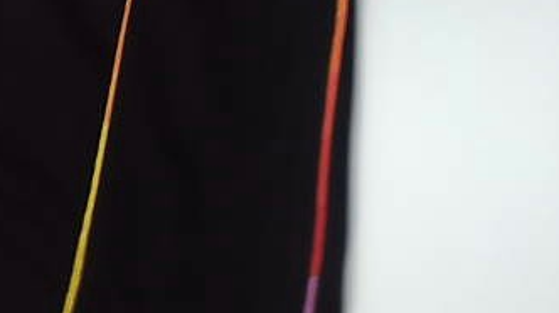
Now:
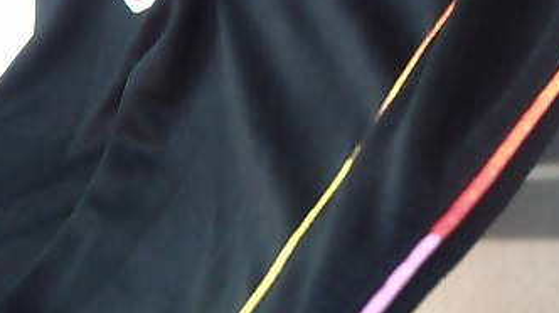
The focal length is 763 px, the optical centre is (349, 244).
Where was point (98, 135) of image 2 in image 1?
out of view
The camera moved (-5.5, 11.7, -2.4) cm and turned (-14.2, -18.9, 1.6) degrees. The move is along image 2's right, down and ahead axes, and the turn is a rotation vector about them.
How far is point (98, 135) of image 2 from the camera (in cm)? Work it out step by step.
Match in image 1: out of view, so can't triangulate
Depth ≈ 42.3 cm
